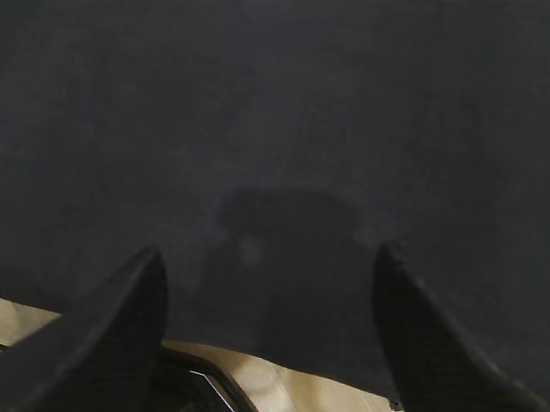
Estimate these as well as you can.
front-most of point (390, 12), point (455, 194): point (455, 194)
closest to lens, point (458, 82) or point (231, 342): point (231, 342)
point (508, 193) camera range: 225 mm
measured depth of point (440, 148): 239 mm
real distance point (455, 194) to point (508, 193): 27 mm
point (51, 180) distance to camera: 246 mm
